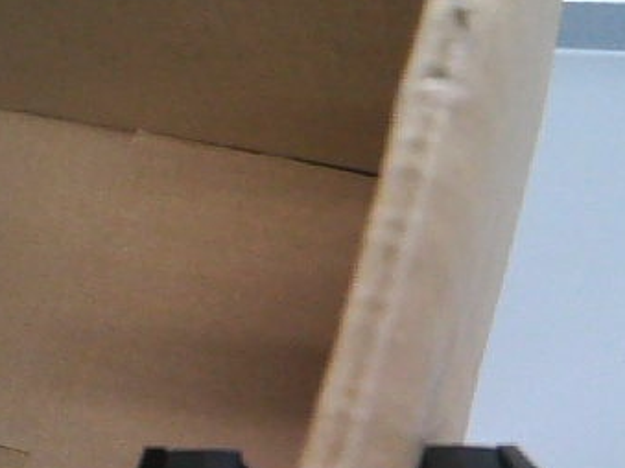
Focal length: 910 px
<question>what depth is the surface at (290, 328) at
1) 0.325 m 2) 0.161 m 3) 0.658 m 4) 0.080 m</question>
<answer>1</answer>
<question>what depth is the surface at (419, 356) at
1) 0.089 m 2) 0.184 m 3) 0.043 m</question>
<answer>1</answer>
<question>what depth is the surface at (434, 157) at
1) 0.199 m 2) 0.132 m 3) 0.301 m 4) 0.087 m</question>
<answer>4</answer>
<question>what depth is the surface at (235, 389) at
1) 0.076 m 2) 0.316 m 3) 0.155 m 4) 0.644 m</question>
<answer>2</answer>
